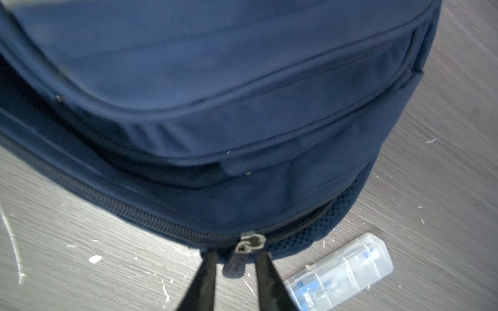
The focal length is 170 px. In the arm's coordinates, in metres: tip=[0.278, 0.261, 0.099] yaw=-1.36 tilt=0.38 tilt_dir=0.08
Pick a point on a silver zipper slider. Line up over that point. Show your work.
Silver zipper slider: pixel (234, 273)
Where the gripper would land: (237, 256)
Gap right in the picture ~ -0.002 m
Gap up in the picture ~ -0.015 m
Picture right, in the arm's axes = (cos(yaw), sin(yaw)) = (cos(-1.36), sin(-1.36)) = (0.209, -0.978)
Picture up, in the arm's axes = (-sin(yaw), cos(yaw)) = (0.978, 0.209)
Move = gap right * picture right + gap up * picture up = -0.002 * (0.209, -0.978) + (-0.015) * (0.978, 0.209) = (-0.015, -0.001) m
Goal = tip + move = (0.278, 0.261) + (-0.015, -0.001) = (0.263, 0.260) m
Distance to move = sqrt((-0.015)**2 + (-0.001)**2) = 0.015 m
Lined up to begin with (within 0.02 m)? 0.015 < 0.02, so yes
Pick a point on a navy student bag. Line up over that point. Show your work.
Navy student bag: pixel (211, 117)
Where the gripper would land: (237, 256)
Gap right in the picture ~ -0.014 m
Gap up in the picture ~ 0.069 m
Picture right, in the arm's axes = (cos(yaw), sin(yaw)) = (cos(-1.36), sin(-1.36)) = (0.209, -0.978)
Picture up, in the arm's axes = (-sin(yaw), cos(yaw)) = (0.978, 0.209)
Move = gap right * picture right + gap up * picture up = -0.014 * (0.209, -0.978) + 0.069 * (0.978, 0.209) = (0.065, 0.028) m
Goal = tip + move = (0.278, 0.261) + (0.065, 0.028) = (0.343, 0.289) m
Distance to move = sqrt(0.065**2 + 0.028**2) = 0.071 m
Lined up to begin with (within 0.02 m)? 0.071 >= 0.02, so no
